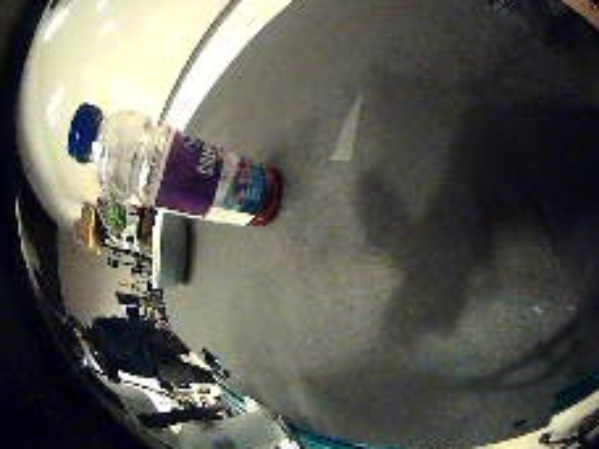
lens-to-surface at (437,274) distance: 10.0 centimeters
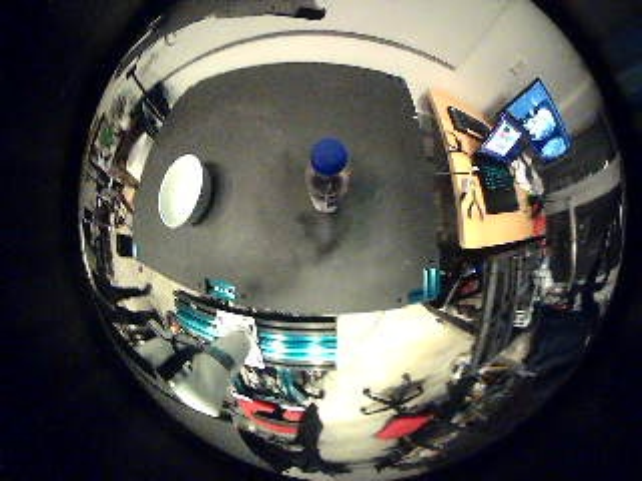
lens-to-surface at (259,297) distance: 26.8 centimeters
